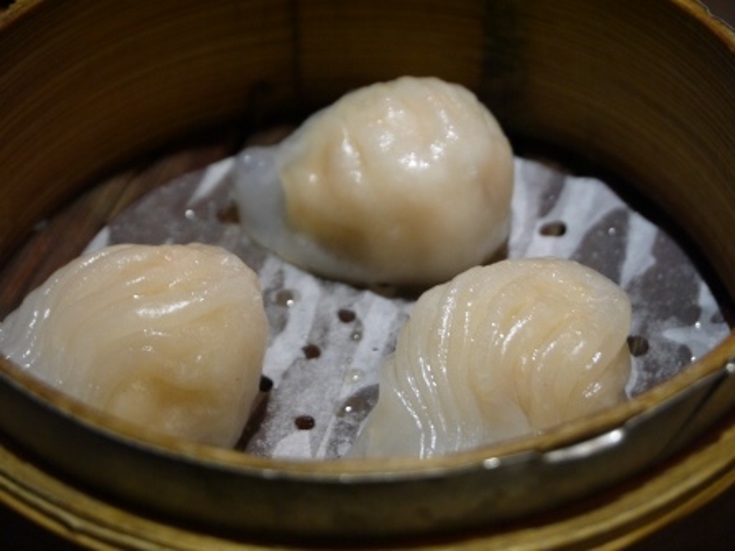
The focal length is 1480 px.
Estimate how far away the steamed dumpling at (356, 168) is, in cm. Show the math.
Endpoints: (234, 182), (513, 182)
Actual size: about 5.4 cm
Apparent size = 513 - 234 = 279 px
Depth = focal length * actual size / apparent size = 1480 * 5.4 / 279 = 28.6 cm
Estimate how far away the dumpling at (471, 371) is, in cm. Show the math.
Endpoints: (348, 451), (628, 378)
Actual size: about 4.9 cm
Apparent size = sqrt((628 - 348)^2 + (451 - 378)^2) = 289 px
Depth = focal length * actual size / apparent size = 1480 * 4.9 / 289 = 25.1 cm
